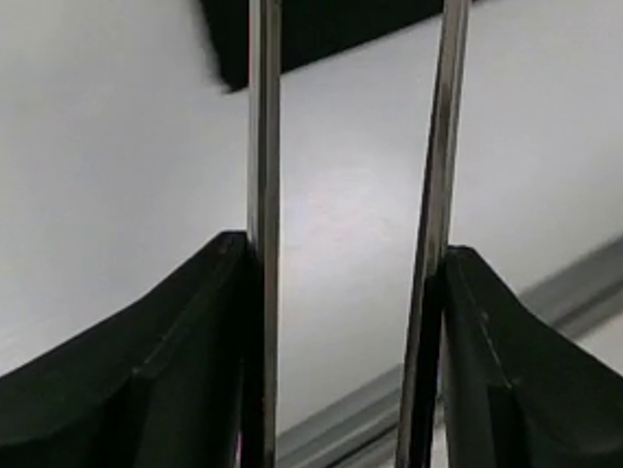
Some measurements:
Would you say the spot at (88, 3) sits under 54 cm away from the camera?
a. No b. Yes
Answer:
b. Yes
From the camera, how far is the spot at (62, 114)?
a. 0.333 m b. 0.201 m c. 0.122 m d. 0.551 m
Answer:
a. 0.333 m
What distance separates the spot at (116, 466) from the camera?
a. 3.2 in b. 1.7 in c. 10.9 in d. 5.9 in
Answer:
a. 3.2 in
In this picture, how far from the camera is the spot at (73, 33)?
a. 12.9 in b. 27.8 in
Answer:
a. 12.9 in
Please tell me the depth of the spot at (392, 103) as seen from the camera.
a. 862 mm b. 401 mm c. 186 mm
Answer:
b. 401 mm
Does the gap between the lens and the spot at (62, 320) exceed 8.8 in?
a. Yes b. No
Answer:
a. Yes
